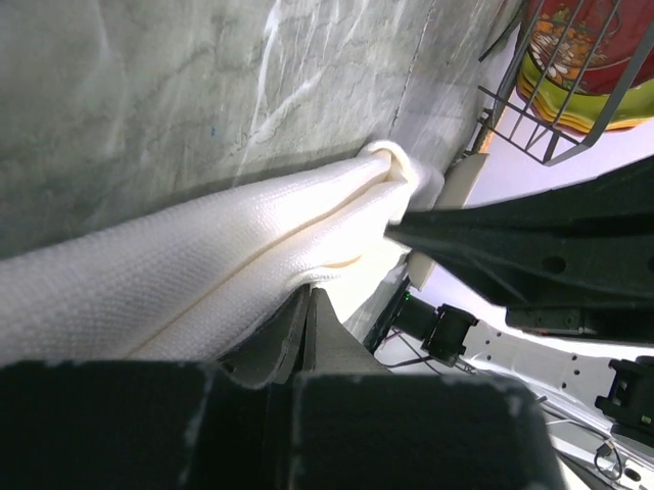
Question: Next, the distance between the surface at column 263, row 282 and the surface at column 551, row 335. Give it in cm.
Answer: approximately 16.3cm

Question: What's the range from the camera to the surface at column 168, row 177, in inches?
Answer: approximately 2.7in

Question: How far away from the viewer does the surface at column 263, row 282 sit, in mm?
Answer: approximately 100mm

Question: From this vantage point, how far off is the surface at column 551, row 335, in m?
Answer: approximately 0.196m

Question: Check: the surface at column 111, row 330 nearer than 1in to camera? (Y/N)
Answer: N

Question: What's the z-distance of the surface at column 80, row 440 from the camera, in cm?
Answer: approximately 3.0cm

